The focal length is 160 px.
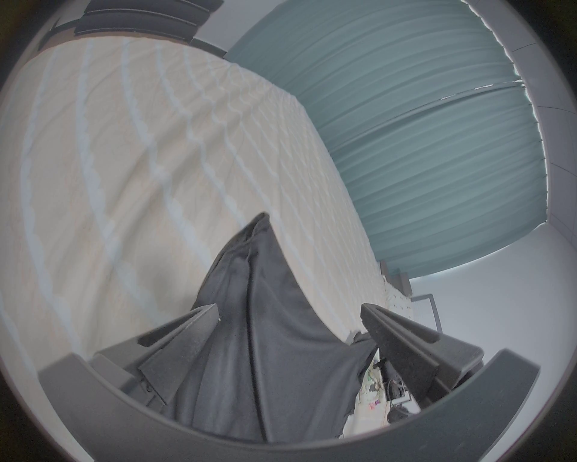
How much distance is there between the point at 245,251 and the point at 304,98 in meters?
1.55

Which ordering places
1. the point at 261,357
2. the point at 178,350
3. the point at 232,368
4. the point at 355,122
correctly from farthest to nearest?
1. the point at 355,122
2. the point at 261,357
3. the point at 232,368
4. the point at 178,350

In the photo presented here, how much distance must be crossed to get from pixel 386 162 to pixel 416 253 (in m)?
1.03

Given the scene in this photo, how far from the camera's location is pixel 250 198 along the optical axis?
25.3 centimetres

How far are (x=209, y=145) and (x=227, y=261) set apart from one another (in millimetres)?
178

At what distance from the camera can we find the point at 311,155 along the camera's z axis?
2.026 ft

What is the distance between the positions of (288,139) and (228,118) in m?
0.26

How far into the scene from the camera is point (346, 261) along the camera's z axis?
554 millimetres

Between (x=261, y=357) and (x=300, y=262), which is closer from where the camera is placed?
(x=261, y=357)

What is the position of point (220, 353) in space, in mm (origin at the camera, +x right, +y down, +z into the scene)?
(-71, 130, 132)

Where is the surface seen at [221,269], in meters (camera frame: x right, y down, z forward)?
(-0.076, 0.044, 0.169)

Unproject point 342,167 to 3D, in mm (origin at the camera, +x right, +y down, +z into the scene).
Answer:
(500, -576, 1322)

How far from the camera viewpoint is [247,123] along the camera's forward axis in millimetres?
314

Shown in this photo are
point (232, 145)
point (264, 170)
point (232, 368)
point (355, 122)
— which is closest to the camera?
point (232, 368)

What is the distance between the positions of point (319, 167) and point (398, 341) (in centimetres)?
69.9

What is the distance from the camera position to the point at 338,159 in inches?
51.08

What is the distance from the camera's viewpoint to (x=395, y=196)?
4.058 ft

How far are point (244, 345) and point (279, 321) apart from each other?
0.218 ft

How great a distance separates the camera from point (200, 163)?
0.19 m

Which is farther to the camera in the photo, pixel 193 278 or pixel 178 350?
pixel 193 278

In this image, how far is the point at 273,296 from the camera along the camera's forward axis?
216mm

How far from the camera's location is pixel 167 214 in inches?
5.49

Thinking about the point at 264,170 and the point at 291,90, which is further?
the point at 291,90
